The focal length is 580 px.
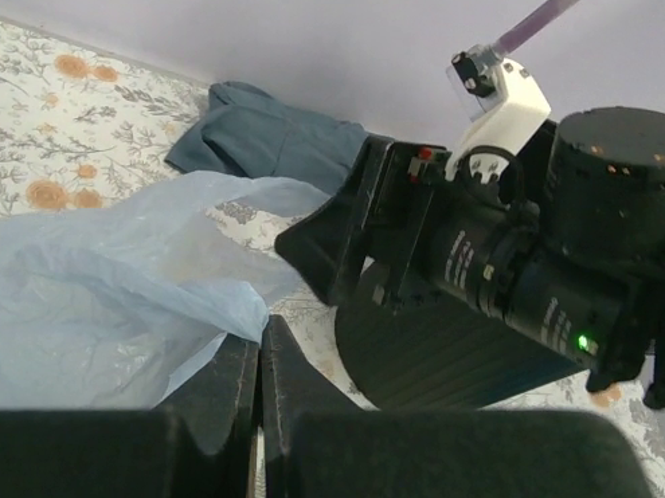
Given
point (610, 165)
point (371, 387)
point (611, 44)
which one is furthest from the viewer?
point (611, 44)

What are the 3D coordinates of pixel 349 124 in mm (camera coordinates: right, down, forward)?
(24, -185, 864)

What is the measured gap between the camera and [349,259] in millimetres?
327

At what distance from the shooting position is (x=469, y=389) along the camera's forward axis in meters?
0.543

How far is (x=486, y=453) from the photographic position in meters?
0.034

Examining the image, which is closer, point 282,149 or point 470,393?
point 470,393

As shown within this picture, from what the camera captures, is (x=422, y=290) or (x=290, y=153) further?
(x=290, y=153)

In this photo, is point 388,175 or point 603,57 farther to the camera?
point 603,57

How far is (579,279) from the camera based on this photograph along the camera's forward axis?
28.0 centimetres

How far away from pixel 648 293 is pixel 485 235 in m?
0.078

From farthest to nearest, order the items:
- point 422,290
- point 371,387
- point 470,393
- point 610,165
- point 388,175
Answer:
point 371,387
point 470,393
point 422,290
point 388,175
point 610,165

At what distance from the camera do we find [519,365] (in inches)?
19.66

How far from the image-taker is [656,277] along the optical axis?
10.21 inches

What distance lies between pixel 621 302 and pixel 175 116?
1.900 ft

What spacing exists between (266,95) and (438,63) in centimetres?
24.5

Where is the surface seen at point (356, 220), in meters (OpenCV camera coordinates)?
(0.012, -0.015, 0.316)

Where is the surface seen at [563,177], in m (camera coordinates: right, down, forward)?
(0.096, -0.030, 0.253)

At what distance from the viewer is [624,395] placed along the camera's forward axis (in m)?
0.867

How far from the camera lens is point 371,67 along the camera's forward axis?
807 mm

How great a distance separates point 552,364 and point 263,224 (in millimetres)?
349

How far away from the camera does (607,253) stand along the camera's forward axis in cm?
25.7

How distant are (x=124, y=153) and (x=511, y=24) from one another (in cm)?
52.5

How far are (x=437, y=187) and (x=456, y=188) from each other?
13mm
